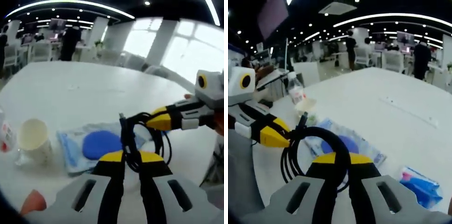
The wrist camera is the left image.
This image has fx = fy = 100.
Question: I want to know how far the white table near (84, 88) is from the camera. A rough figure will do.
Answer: Roughly 460 mm.

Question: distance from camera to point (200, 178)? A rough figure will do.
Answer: Roughly 169 mm.

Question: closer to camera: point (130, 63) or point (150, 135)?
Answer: Point (150, 135).

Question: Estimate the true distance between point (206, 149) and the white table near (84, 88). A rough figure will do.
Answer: Roughly 679 mm.

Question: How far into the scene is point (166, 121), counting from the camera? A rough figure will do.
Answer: Roughly 147 mm.

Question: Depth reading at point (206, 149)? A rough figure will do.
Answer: Roughly 283 mm.

